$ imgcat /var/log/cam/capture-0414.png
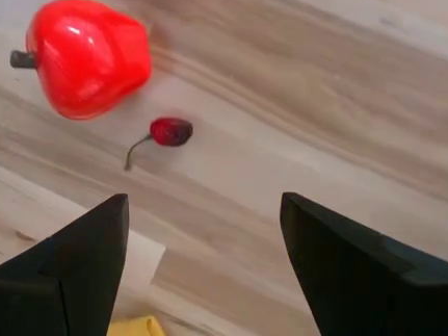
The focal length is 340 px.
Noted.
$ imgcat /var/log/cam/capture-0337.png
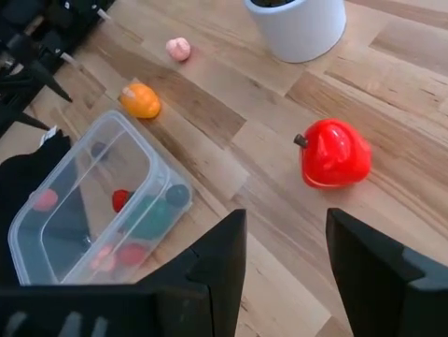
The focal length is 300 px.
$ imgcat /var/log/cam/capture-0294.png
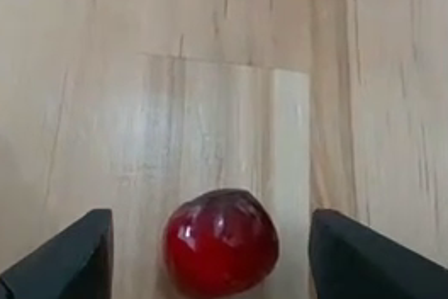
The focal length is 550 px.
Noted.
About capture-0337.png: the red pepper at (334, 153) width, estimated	5.8 cm
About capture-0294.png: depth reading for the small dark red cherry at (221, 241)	10.5 cm
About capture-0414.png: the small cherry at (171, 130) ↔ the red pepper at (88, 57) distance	5.8 cm
